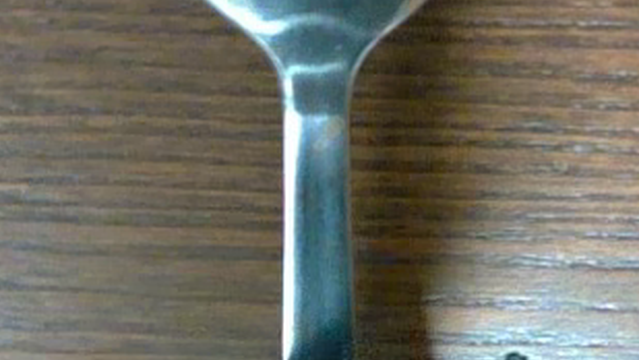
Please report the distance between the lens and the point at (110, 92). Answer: 90 mm
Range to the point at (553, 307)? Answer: 93 mm
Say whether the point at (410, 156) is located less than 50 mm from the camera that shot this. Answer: no
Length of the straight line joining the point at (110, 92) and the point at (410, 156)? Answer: 41 mm
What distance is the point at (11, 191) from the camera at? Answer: 93 mm
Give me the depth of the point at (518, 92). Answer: 87 mm
